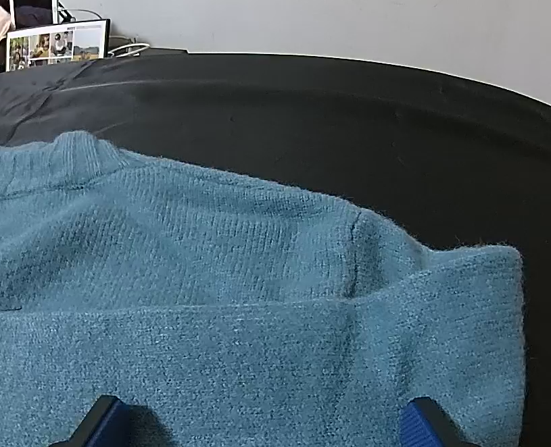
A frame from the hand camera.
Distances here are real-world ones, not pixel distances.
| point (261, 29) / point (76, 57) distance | 37.6 centimeters |
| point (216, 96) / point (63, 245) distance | 16.4 centimeters |
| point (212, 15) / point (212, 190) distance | 79.7 centimeters |
